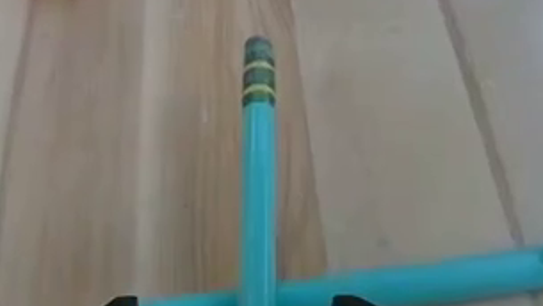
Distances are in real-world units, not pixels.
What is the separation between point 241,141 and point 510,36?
87 millimetres

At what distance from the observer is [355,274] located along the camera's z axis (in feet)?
0.42

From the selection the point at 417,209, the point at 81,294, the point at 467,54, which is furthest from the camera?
the point at 467,54

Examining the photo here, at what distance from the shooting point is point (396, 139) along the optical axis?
0.16 meters

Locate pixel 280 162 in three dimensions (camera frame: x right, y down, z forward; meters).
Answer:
(0.002, 0.003, 0.148)

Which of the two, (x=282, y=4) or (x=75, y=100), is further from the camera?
(x=282, y=4)

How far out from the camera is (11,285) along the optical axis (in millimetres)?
121

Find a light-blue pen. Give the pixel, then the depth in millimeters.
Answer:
(449, 280), 128 millimeters

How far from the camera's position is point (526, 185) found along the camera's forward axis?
5.97 inches

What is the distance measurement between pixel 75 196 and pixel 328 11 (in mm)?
94

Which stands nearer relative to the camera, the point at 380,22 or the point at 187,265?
the point at 187,265

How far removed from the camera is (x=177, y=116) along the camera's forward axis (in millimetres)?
153

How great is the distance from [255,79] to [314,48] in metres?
0.03

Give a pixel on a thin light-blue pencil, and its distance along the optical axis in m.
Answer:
(253, 274), 0.122 m

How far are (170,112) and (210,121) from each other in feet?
0.04

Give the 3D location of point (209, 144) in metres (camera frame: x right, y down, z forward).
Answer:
(-0.016, -0.002, 0.149)

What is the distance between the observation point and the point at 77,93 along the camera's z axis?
0.15 meters

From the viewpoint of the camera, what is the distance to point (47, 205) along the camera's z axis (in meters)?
0.13

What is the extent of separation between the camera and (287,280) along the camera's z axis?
12.9 cm
